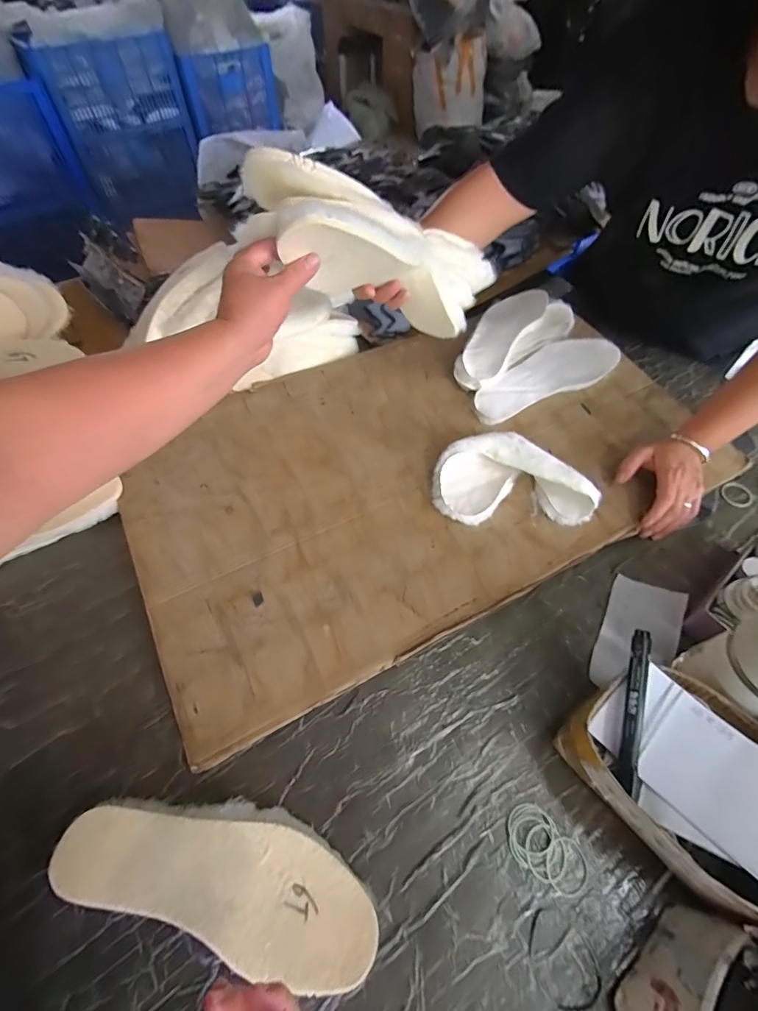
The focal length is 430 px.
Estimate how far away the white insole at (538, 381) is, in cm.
71.7
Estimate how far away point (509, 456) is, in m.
0.56
